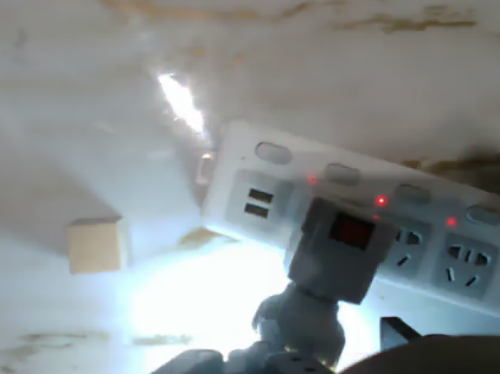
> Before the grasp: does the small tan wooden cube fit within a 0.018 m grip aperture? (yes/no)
No.
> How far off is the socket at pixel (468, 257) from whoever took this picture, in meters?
Roughly 0.293 m.
